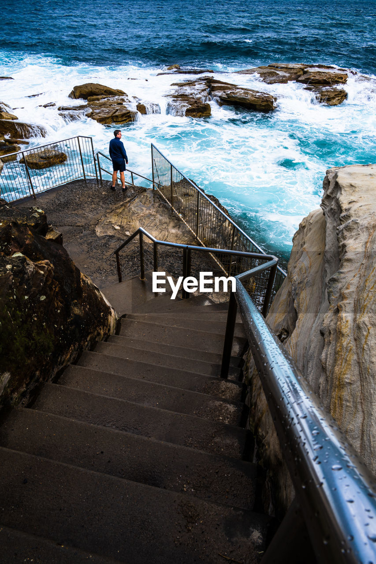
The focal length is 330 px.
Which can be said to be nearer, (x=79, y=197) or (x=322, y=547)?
(x=322, y=547)

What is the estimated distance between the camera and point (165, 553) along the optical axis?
153cm

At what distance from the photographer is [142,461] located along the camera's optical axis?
2057 mm

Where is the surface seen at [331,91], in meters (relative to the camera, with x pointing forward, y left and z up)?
(25.27, -10.86, 14.42)

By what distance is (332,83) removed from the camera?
26.9 m

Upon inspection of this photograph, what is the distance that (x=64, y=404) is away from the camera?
2.59m

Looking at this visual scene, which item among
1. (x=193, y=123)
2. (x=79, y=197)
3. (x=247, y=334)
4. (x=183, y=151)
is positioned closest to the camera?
(x=247, y=334)

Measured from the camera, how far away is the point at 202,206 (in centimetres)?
786

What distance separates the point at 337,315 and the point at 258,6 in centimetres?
8860

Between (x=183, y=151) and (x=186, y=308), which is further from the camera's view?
(x=183, y=151)

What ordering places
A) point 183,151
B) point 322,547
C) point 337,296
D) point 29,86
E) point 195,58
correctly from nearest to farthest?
point 322,547
point 337,296
point 183,151
point 29,86
point 195,58

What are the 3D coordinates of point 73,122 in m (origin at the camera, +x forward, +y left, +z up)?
(19.42, 6.65, 9.29)

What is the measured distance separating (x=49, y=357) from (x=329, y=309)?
235 centimetres

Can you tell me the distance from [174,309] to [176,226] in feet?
12.2

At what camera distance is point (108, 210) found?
975cm

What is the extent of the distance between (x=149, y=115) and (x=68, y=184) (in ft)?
42.8

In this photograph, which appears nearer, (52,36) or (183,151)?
(183,151)

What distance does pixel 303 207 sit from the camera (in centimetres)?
1331

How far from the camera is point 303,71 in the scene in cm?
2858

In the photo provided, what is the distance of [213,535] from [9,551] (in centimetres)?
92

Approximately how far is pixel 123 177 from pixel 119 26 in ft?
180

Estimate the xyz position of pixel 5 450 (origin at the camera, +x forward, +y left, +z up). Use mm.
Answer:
(2010, 1103, -1017)

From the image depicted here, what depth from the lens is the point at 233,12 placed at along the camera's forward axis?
6206 centimetres
